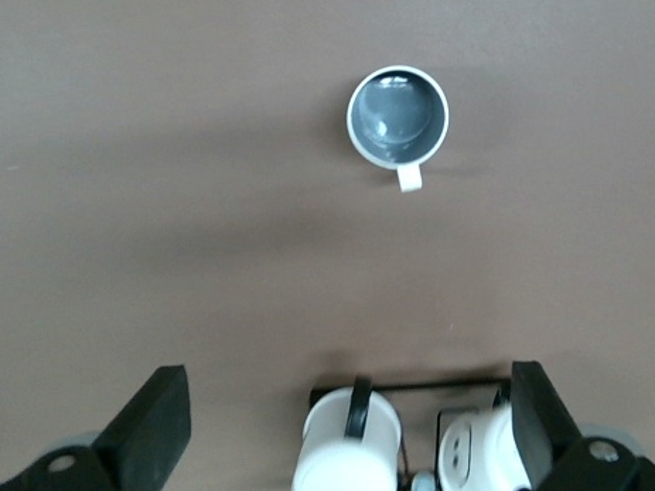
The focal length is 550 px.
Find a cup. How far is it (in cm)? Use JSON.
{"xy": [352, 429], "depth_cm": 46.4}
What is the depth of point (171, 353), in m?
0.59
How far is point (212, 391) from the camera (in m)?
0.60
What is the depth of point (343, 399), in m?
0.52
